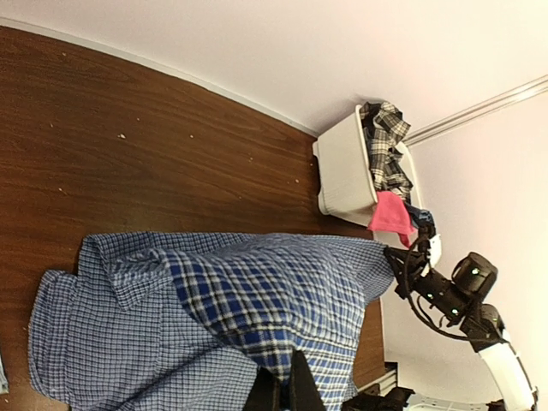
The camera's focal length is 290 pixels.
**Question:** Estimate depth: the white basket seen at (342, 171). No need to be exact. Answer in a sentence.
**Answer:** Relative to the camera, the white basket seen at (342, 171) sits at a depth of 67 centimetres.

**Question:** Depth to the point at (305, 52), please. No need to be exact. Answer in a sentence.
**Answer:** The point at (305, 52) sits 54 centimetres from the camera.

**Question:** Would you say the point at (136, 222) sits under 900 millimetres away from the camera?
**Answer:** Yes

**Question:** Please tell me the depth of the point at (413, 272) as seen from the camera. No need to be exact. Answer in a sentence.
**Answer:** The distance from the camera to the point at (413, 272) is 48 centimetres.

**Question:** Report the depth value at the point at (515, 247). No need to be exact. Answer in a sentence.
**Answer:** The distance from the camera to the point at (515, 247) is 59 centimetres.

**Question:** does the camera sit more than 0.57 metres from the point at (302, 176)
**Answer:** Yes

